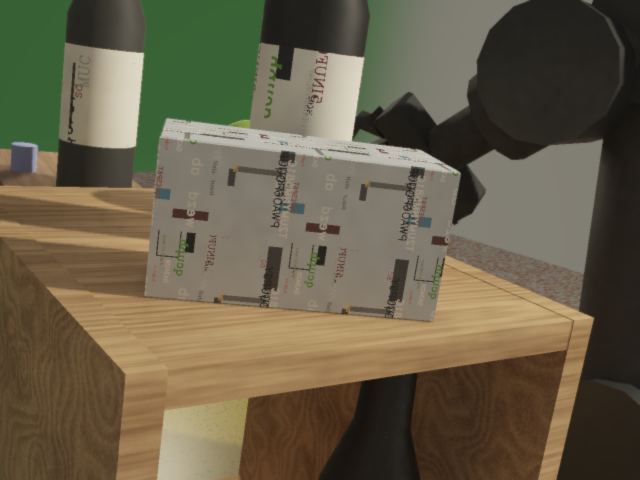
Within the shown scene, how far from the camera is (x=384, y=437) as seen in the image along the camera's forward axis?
434mm

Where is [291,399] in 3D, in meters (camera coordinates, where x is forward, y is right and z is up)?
(0.641, -0.022, -0.126)

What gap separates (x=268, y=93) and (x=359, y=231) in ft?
0.397

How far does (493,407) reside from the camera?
1.528 ft

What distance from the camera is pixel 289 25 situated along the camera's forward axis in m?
0.435

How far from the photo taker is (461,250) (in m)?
4.972

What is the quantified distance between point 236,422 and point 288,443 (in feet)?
0.680

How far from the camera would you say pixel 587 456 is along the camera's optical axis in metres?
0.660

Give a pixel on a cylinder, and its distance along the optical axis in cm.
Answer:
(23, 157), 69.2 cm

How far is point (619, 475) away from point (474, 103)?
31.9 cm

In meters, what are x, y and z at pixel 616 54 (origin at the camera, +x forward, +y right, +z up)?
(0.565, 0.206, 0.129)

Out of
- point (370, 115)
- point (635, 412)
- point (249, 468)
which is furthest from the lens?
point (370, 115)

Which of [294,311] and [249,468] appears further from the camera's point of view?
[249,468]

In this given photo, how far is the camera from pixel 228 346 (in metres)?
0.319

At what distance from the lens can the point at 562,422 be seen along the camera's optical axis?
0.438m

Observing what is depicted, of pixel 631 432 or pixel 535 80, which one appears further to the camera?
pixel 631 432

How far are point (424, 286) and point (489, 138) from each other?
31.3 centimetres

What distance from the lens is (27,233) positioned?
1.414ft
